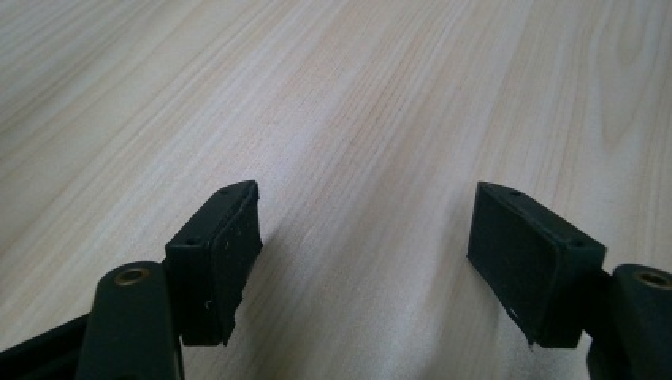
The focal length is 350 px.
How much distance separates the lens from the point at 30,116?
0.437 ft

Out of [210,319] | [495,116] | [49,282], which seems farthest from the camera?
[495,116]

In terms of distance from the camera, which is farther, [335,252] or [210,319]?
[335,252]

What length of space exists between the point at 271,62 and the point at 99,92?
7.1 centimetres

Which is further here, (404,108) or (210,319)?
(404,108)

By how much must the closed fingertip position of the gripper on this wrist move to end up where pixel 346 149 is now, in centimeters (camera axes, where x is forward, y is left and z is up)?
(1.2, 0.6, 2.2)

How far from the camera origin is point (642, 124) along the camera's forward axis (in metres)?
0.132

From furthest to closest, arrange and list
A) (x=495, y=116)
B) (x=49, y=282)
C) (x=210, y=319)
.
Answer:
(x=495, y=116) → (x=49, y=282) → (x=210, y=319)

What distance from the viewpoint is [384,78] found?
0.143m

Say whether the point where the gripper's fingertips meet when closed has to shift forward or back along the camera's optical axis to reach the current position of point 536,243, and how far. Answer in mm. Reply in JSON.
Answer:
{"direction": "back", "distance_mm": 44}

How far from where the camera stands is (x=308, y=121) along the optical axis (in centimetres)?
13.2

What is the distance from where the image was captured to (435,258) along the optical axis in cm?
10.7

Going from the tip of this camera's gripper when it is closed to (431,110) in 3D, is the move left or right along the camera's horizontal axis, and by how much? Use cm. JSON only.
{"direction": "right", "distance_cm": 2.8}

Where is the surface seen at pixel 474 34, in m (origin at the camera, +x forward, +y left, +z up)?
(0.157, -0.064, 0.072)

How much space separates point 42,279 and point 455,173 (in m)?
0.136

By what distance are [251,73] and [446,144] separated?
85 mm

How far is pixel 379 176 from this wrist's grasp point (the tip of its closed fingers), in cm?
1.5

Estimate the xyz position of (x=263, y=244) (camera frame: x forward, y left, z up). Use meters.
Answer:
(0.108, 0.023, -0.017)

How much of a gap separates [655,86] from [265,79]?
162 mm

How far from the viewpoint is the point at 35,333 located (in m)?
0.095

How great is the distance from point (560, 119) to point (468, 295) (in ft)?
0.271

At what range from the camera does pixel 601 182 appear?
120 millimetres

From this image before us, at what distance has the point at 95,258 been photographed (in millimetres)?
106

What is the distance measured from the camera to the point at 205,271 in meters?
0.063

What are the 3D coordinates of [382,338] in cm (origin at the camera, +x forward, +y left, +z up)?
(9.5, -1.3, -4.1)

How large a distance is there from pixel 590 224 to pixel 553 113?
0.047 meters

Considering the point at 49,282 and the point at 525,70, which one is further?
the point at 525,70
